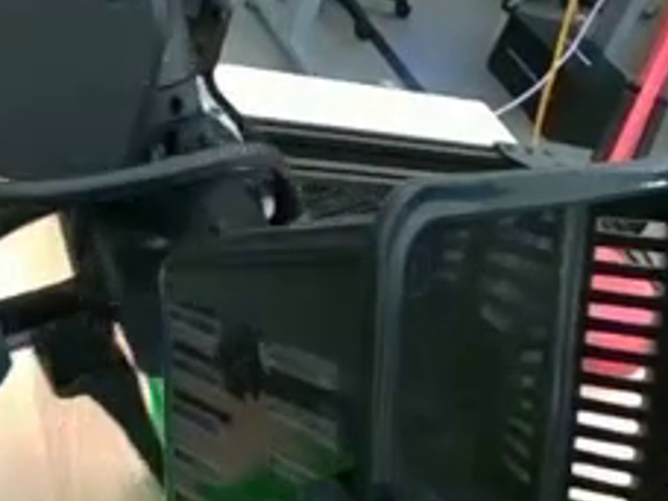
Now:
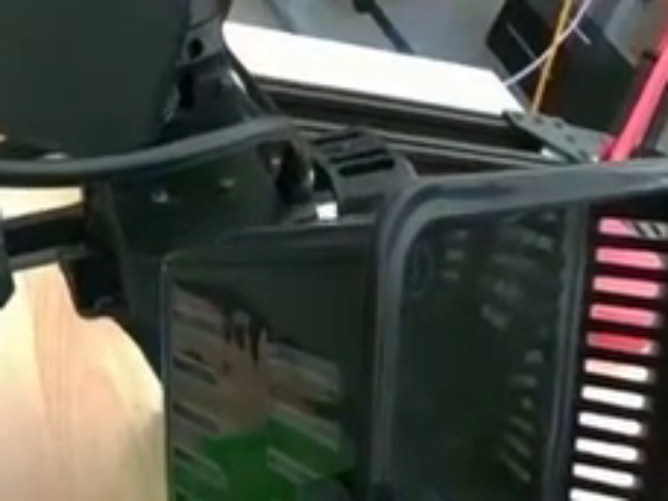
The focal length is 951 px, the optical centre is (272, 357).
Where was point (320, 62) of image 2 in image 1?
[313, 101]
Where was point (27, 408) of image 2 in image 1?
[27, 452]
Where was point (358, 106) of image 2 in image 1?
[350, 144]
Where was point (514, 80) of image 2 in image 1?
[514, 104]
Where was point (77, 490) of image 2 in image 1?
out of view
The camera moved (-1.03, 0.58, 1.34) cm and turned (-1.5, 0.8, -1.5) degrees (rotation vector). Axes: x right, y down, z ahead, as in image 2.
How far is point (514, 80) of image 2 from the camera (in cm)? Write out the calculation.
In image 1: (514, 104)
Lens distortion: small
With the camera's turn undone = (514, 104) rotated by (1.5, -0.8, 1.5) degrees = (508, 84)
Parallax in x = 508 - 514 = -6 px, too small to triangulate
Depth by eye ≈ 284.9 cm
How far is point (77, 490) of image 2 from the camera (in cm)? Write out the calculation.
In image 1: out of view, so can't triangulate
Depth by eye ≈ 38.6 cm
